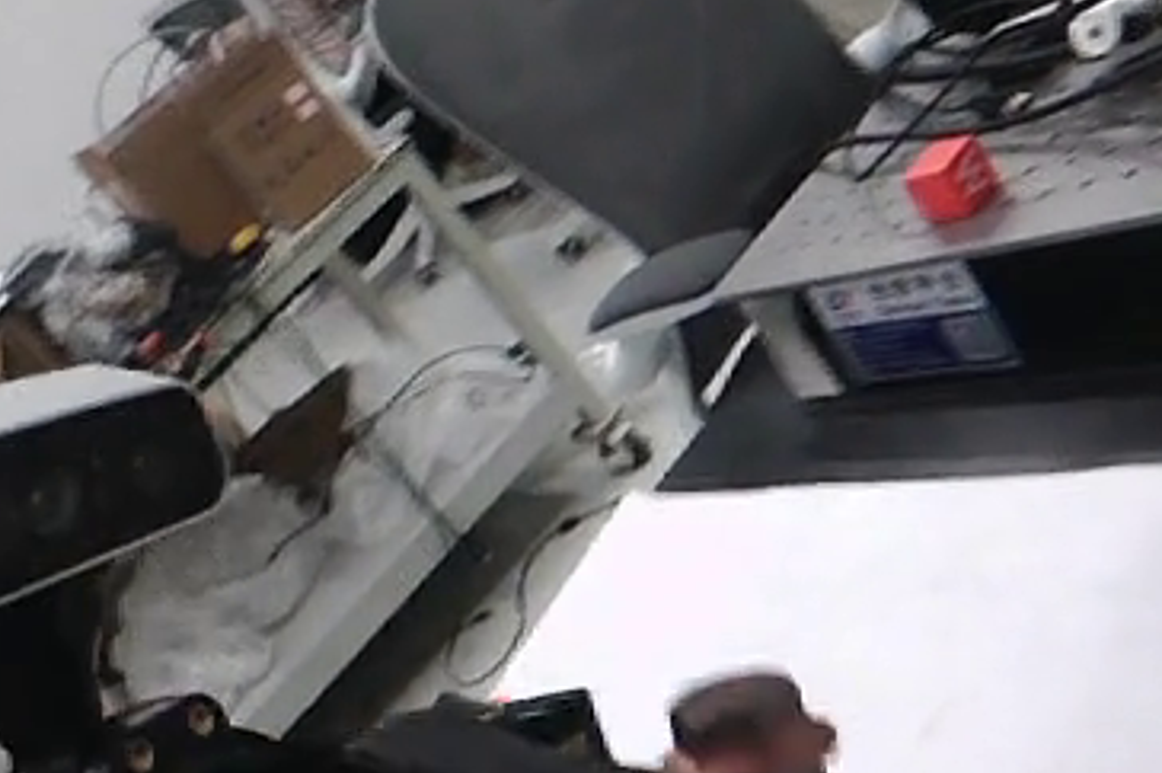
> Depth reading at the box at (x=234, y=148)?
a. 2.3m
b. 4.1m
a
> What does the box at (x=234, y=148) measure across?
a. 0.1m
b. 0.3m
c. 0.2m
b
